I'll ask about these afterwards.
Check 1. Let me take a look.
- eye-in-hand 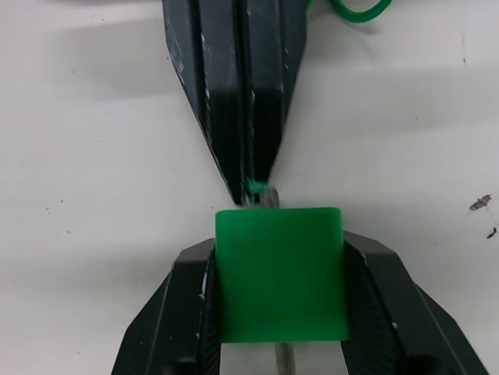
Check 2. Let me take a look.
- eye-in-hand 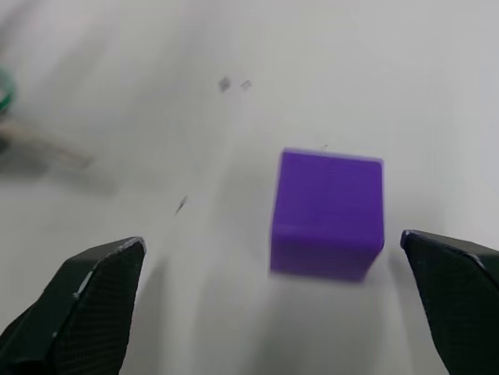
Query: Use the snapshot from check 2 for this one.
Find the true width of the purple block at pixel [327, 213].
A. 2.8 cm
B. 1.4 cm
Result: A. 2.8 cm
